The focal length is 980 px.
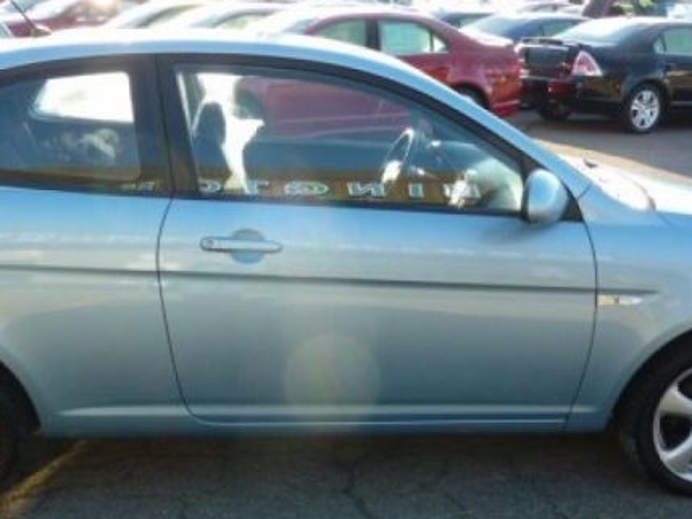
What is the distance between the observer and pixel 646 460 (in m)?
3.55

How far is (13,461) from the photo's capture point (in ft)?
10.9

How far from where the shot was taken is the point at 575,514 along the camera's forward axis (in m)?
3.44

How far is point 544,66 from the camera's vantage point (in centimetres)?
1353

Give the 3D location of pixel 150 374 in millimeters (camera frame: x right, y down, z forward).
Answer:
(-654, 386, 3240)

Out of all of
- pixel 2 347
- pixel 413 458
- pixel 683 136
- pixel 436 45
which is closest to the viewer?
pixel 2 347

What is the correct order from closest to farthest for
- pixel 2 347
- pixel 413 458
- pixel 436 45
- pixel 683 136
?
1. pixel 2 347
2. pixel 413 458
3. pixel 436 45
4. pixel 683 136

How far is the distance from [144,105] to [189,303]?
26.8 inches

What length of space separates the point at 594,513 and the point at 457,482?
0.50 m

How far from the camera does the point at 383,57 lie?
3.75 metres

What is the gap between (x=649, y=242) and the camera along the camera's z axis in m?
3.38

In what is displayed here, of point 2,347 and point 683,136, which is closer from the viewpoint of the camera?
point 2,347

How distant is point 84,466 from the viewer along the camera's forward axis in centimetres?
368

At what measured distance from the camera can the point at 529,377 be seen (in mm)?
3406

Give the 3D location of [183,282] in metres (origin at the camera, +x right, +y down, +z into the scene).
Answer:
(-0.52, 0.08, 3.12)

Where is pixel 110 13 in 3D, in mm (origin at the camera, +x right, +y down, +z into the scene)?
(-4041, -4206, 16860)

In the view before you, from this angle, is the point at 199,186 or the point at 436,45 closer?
the point at 199,186

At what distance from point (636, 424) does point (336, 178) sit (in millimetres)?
1382

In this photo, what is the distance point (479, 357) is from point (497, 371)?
0.09m

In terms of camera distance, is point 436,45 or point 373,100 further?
point 436,45

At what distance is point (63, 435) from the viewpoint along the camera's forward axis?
3.34 m

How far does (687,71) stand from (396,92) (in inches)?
448

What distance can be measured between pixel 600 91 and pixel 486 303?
34.7 feet
